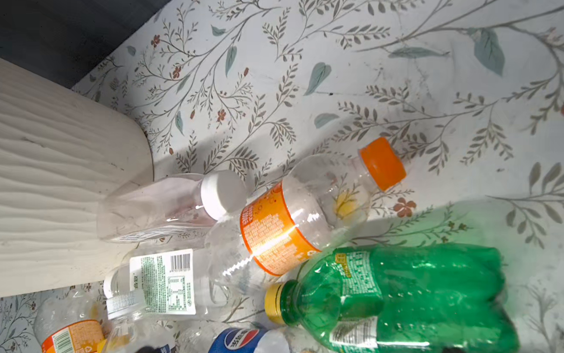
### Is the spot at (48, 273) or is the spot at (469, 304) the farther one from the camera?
spot at (48, 273)

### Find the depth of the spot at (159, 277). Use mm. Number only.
278

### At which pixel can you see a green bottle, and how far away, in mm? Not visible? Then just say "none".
(408, 298), 161 mm

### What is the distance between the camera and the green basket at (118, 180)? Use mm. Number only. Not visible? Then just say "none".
none

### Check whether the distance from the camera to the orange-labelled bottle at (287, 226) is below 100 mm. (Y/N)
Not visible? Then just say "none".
N

